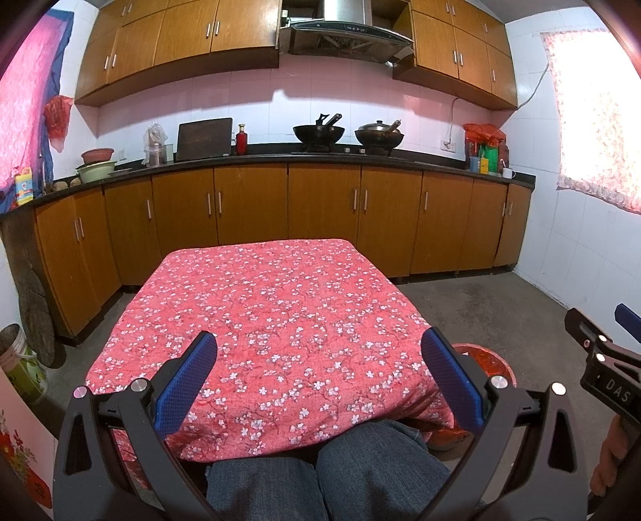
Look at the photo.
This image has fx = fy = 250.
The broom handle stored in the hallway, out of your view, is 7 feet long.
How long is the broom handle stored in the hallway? 7 feet
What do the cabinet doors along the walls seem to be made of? Wood or wood laminate
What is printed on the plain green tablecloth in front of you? The tablecloth isn't plain green; it is red or pink with small white flowers.
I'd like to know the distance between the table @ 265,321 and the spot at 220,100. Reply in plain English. About 5.7 feet.
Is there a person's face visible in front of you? No, no face is visible.
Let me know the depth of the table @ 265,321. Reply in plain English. That's 1.2 feet.
